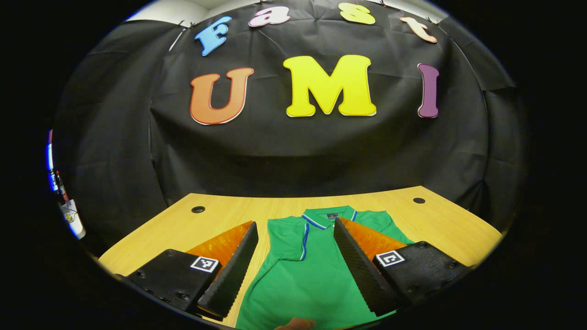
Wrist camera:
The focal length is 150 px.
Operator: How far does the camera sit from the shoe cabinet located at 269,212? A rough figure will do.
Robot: Not in this picture
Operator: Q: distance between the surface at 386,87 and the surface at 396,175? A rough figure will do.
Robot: Roughly 0.45 meters
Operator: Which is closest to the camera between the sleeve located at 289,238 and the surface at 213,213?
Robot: The sleeve located at 289,238
